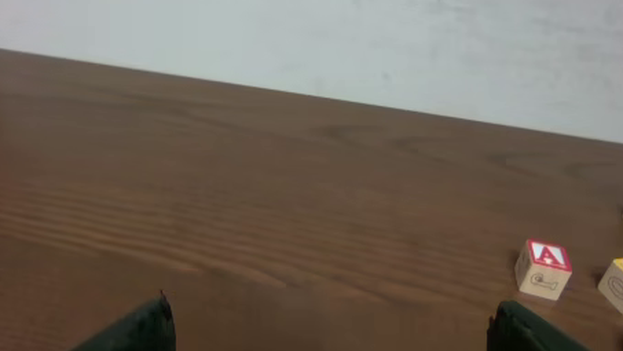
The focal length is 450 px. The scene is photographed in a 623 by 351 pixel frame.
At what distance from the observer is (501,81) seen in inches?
22.08

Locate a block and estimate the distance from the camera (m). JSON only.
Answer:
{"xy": [546, 269], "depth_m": 0.319}

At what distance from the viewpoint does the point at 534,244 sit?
33.7 cm

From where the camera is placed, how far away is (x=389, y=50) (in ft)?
1.842

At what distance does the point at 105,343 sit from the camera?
0.243ft

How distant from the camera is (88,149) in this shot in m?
0.450

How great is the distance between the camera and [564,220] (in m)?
0.419

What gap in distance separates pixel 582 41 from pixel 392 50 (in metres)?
0.230

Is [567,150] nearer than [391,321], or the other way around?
[391,321]

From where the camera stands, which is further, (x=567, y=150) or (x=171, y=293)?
(x=567, y=150)

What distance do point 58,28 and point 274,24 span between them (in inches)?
11.97

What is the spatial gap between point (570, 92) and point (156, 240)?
20.49 inches

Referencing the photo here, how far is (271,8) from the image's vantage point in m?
0.558

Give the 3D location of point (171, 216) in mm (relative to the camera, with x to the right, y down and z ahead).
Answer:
(-115, 34, 375)

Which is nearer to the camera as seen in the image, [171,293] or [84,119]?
[171,293]

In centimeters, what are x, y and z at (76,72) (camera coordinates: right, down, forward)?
(-31.1, -13.7, 60.1)

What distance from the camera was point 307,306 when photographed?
30.8 cm

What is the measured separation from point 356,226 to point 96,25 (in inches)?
18.36
